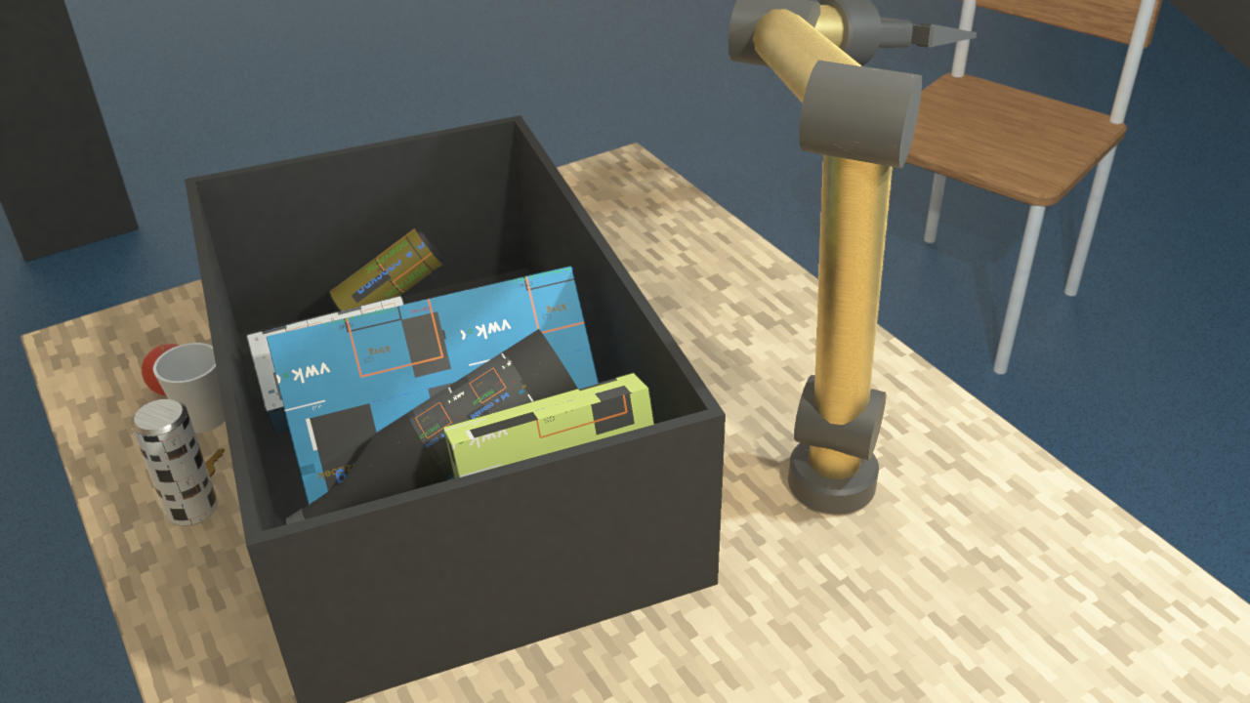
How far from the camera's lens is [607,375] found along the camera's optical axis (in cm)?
129.0

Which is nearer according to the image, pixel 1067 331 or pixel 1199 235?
pixel 1067 331

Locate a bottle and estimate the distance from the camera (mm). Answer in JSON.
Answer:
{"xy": [422, 432], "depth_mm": 1091}

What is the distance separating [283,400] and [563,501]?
12.94 inches

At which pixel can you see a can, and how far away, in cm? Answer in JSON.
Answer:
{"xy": [389, 272], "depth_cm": 135.3}

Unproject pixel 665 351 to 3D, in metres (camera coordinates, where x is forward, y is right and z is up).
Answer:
(1.070, 0.037, 0.000)

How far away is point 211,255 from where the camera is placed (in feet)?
4.126

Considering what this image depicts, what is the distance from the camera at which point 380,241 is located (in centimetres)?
145.2

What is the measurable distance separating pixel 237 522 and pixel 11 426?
5.267 ft

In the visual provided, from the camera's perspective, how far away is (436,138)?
1397mm

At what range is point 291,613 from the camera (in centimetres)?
94.2

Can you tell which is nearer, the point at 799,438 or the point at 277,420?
the point at 799,438

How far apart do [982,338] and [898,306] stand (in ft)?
0.703

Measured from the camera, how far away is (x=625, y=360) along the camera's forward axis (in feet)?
3.961

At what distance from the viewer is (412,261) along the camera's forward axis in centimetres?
135.4

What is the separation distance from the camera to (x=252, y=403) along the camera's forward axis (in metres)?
1.343

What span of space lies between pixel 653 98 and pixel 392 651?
9.502 feet

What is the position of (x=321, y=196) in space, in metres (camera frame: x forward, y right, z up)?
(1.388, -0.362, 0.185)

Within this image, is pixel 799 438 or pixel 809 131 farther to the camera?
pixel 799 438
